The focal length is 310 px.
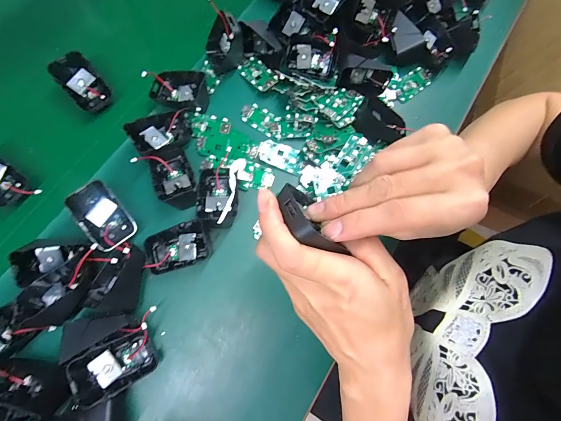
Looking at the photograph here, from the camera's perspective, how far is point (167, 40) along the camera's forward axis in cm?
148.9

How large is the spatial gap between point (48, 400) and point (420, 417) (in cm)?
34.2

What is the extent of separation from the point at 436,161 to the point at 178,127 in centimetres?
30.7

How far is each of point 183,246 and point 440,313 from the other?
0.259 meters

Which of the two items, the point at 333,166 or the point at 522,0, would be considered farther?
the point at 522,0

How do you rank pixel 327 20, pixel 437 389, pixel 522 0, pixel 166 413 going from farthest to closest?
1. pixel 522 0
2. pixel 327 20
3. pixel 166 413
4. pixel 437 389

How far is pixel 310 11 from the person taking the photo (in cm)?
39.5

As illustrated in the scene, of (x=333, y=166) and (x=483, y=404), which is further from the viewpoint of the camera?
(x=333, y=166)

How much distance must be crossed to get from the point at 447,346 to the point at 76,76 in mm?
496

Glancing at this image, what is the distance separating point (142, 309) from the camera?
32.7 centimetres

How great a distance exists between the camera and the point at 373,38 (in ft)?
1.408

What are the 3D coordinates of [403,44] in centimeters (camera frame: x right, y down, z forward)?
(16.7, -22.5, 41.9)

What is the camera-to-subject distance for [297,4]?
40.3cm

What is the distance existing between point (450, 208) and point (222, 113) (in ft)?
1.021

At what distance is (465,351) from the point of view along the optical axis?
240 millimetres

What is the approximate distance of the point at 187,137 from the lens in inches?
15.03

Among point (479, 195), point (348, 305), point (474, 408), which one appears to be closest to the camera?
point (479, 195)

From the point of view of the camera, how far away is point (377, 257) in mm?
190

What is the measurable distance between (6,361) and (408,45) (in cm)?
58.0

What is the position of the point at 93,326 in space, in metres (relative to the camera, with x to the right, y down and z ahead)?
(-0.179, 0.111, 0.295)

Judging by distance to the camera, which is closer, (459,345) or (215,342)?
(459,345)

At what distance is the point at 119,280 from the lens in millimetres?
329

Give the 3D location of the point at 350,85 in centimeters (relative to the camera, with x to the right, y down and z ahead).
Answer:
(9.4, -16.7, 41.1)
